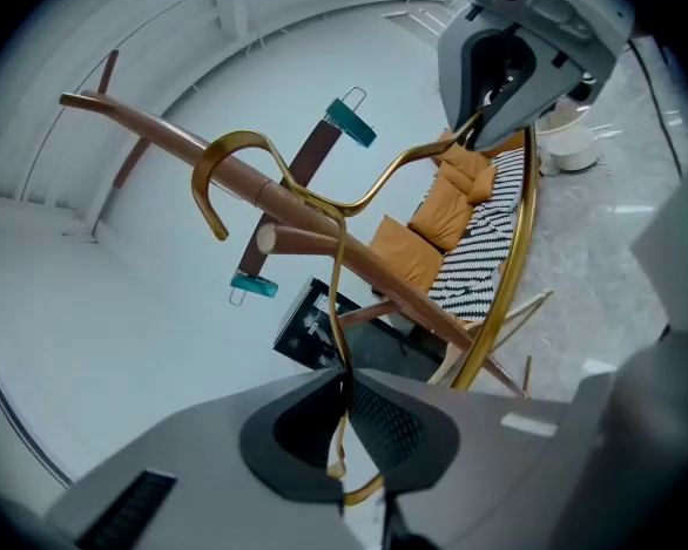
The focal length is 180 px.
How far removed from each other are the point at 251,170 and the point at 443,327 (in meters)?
0.31

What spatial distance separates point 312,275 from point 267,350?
602mm

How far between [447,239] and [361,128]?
116.5 cm

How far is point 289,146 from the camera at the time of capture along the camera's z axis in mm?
1016

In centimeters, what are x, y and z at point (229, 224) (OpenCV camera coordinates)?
(-71.5, -32.4, 97.5)

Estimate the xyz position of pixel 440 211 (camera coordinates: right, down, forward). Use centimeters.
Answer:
(67.4, -44.5, 112.3)

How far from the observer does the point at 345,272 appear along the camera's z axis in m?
1.17

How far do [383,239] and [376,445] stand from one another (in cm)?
111.2

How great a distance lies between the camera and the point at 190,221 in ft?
2.97

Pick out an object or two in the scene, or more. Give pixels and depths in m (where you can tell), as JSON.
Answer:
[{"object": "coat stand", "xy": [153, 123]}, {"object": "short wooden peg", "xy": [302, 239], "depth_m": 0.110}]

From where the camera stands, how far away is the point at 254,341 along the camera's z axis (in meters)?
1.06

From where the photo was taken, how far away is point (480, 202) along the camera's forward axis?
1.04 metres

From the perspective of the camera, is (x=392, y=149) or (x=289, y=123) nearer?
(x=289, y=123)

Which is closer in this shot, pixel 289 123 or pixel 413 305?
pixel 413 305

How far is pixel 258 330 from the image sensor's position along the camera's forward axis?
3.486 ft

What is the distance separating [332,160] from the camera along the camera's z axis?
1.09 meters

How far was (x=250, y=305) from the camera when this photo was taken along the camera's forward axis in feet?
3.42

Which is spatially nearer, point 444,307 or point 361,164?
point 444,307
